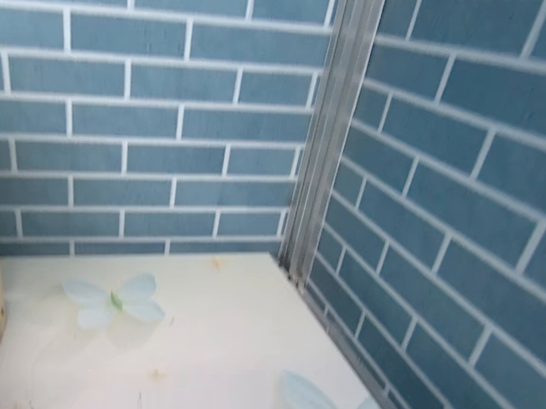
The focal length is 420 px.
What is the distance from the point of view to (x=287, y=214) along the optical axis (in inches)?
23.61

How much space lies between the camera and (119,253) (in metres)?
0.521

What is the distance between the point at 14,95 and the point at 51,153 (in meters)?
0.070

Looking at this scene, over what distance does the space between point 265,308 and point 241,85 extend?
23.8cm

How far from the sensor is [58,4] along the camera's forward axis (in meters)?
0.386

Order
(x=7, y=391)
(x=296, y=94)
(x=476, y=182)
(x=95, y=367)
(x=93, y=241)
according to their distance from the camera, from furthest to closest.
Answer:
(x=296, y=94)
(x=93, y=241)
(x=476, y=182)
(x=95, y=367)
(x=7, y=391)

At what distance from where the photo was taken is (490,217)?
0.380 m

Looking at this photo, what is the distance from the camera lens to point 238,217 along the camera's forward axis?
0.571 meters

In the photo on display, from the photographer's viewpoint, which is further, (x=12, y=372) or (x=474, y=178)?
(x=474, y=178)

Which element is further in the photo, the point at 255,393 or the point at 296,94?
the point at 296,94

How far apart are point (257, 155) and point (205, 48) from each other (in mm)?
138

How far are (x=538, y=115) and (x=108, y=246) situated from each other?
0.425 metres

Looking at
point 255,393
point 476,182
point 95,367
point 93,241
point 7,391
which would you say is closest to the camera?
point 7,391

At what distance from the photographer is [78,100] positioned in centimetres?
42.7

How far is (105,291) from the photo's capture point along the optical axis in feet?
1.407

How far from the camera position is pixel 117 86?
43.9 cm

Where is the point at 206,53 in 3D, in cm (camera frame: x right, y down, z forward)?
(-7.5, -15.3, 46.9)

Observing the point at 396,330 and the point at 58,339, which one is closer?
the point at 58,339

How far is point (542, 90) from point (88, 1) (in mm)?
375

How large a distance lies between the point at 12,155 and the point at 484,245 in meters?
0.452

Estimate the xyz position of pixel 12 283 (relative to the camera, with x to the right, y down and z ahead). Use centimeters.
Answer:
(-28.2, 8.0, 40.0)

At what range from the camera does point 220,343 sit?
40.9cm

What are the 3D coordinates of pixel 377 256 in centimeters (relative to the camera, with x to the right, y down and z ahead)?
(10.3, 5.3, 49.2)
